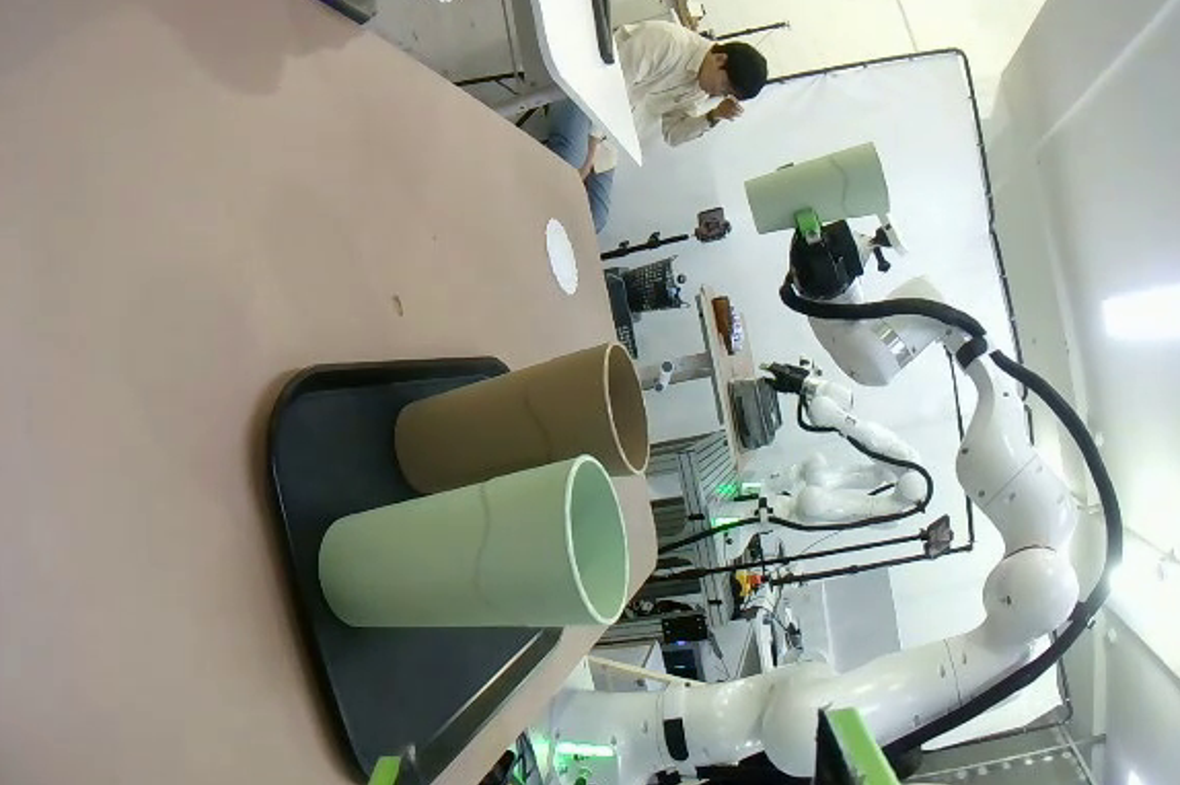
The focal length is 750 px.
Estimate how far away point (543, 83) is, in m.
1.108
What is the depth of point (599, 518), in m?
0.413
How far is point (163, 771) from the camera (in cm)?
25.6
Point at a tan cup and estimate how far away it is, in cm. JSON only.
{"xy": [525, 438], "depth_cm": 44.4}
